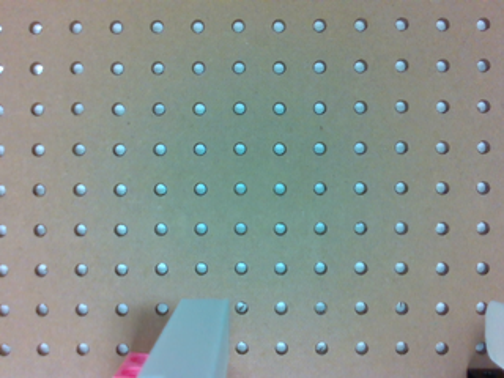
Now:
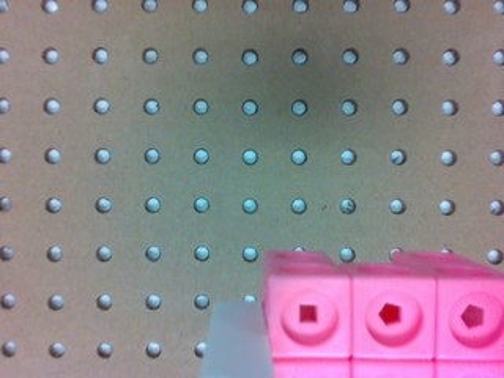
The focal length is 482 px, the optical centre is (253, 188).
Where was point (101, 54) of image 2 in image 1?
[0, 229]
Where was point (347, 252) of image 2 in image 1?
out of view
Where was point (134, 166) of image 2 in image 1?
[28, 318]
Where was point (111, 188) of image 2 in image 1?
[9, 335]
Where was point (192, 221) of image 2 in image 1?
[76, 362]
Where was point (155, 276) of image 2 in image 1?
out of view
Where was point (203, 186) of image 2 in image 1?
[84, 334]
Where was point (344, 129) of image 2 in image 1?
[197, 286]
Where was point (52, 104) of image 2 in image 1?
out of view
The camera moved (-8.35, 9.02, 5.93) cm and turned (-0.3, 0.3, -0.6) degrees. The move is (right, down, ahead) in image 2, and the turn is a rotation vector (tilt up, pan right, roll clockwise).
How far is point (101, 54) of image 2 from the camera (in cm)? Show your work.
Match in image 1: (0, 229)
Lens distortion: small
Without the rotation = (0, 229) rotated by (0.3, -0.3, 0.6) degrees = (-4, 224)
Disparity in y = 224 - 54 = 170 px
Pixels from centre = 224 - 188 = 36 px
Depth = (focal length * move down - pixels from centre * move ahead) / disparity = (482 * 9.02 - 36 * 5.93) / 170 = (4347.64 - 213.48) / 170 = 4134.16 / 170 = 24.3 cm
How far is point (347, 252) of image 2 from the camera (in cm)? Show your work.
Match in image 1: out of view, so can't triangulate
Estimated depth: about 25.2 cm
